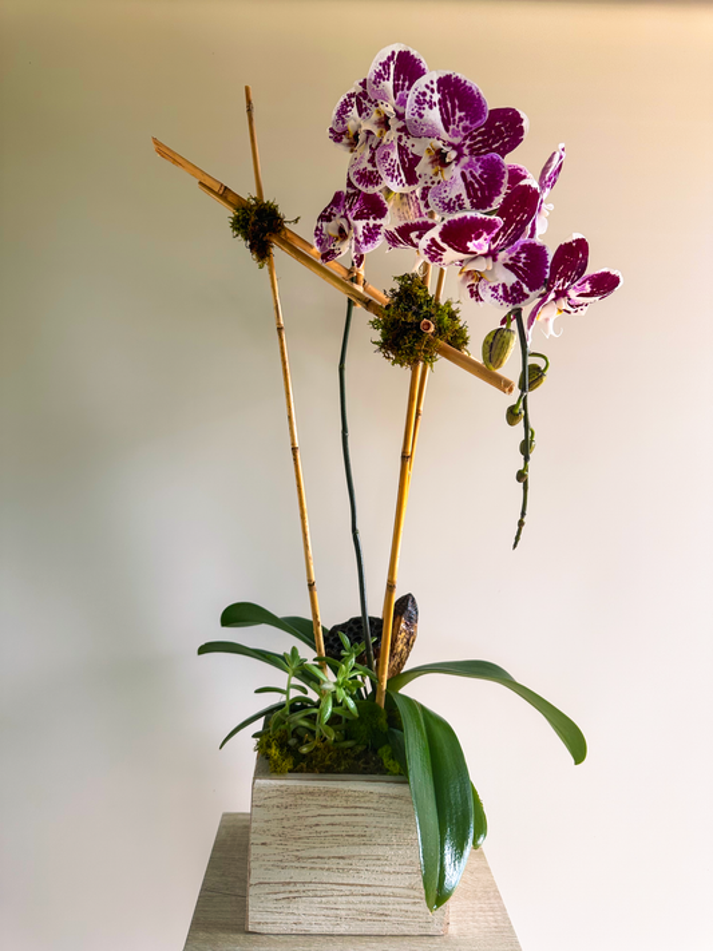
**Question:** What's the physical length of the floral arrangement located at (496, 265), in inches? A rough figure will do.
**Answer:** 24 inches

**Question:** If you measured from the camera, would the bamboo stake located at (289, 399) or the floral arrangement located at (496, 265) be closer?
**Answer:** the floral arrangement

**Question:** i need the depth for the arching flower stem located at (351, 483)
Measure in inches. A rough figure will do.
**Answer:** 26 inches

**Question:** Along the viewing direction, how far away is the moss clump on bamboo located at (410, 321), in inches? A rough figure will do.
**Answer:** 23 inches

